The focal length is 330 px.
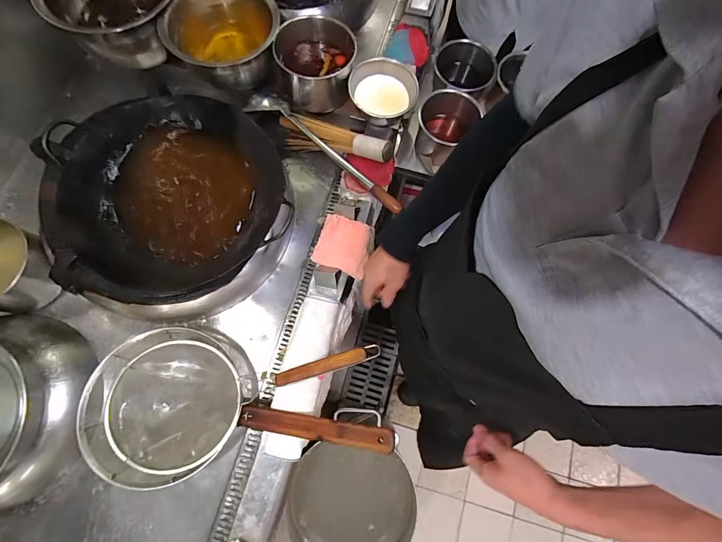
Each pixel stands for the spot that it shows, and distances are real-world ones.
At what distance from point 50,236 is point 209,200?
0.964ft

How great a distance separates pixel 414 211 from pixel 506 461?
405 mm

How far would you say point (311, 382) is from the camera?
666 millimetres

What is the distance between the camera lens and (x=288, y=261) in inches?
33.68

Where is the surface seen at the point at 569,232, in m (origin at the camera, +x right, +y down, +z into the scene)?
(0.141, -0.026, 0.222)

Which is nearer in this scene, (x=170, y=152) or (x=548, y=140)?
(x=548, y=140)

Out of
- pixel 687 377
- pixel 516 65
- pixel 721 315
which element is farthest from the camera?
pixel 516 65

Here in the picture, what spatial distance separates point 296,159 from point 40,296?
0.687m

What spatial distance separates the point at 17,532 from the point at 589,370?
3.469ft

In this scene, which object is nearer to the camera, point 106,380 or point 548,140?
point 548,140

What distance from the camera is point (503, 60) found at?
0.823 m

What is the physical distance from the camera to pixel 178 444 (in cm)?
64.1

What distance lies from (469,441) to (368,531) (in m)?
0.492

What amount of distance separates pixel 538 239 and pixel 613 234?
55 mm

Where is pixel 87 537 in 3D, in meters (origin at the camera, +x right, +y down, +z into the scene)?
(-0.553, 0.540, 0.665)

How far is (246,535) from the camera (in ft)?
2.061

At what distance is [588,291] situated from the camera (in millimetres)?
221

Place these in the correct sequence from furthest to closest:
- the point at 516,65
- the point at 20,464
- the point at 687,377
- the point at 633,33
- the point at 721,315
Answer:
the point at 516,65
the point at 20,464
the point at 633,33
the point at 687,377
the point at 721,315

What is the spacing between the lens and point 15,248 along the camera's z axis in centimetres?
73.5

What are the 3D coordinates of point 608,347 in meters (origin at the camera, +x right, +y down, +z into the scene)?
(0.160, 0.050, 0.213)

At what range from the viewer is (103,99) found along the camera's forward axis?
0.967m

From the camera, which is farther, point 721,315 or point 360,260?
point 360,260

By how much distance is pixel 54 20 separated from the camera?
711 millimetres
